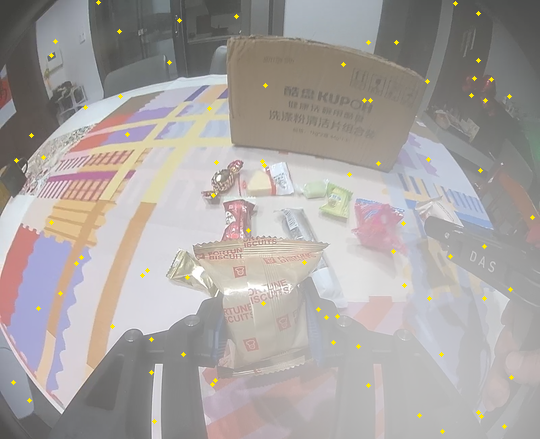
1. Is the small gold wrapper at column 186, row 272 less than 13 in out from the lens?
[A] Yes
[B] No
[A]
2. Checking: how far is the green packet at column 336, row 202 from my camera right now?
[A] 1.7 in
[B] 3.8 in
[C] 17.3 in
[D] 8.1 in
[D]
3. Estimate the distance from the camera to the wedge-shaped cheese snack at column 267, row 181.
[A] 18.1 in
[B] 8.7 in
[B]
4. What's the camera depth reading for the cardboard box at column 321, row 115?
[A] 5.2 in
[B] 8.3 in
[B]
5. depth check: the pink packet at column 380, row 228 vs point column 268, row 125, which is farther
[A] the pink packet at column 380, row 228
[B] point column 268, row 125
[B]
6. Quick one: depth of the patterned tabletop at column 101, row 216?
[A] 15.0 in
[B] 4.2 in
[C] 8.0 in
[C]
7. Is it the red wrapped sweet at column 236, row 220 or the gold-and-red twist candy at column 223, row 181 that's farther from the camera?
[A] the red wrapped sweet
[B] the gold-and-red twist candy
[B]
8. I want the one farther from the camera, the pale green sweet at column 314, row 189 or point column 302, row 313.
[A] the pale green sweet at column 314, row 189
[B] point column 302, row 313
[A]
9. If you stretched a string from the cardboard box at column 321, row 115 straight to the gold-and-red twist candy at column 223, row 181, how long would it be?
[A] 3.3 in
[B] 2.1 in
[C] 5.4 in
[C]
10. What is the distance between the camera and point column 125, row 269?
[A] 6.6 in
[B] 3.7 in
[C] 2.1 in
[A]
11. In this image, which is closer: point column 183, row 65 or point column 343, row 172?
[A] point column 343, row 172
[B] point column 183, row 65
[A]
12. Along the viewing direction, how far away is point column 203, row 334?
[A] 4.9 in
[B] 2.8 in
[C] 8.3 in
[B]
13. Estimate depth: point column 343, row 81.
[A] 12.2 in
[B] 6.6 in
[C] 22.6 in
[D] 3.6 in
[B]
